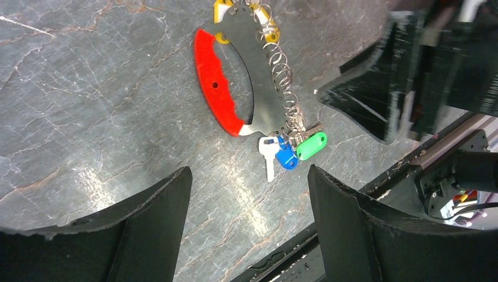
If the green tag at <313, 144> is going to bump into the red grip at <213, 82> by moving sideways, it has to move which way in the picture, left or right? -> Left
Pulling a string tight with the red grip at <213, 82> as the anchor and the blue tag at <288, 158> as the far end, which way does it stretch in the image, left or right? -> Right
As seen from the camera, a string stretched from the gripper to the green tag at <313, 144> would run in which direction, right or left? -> Right
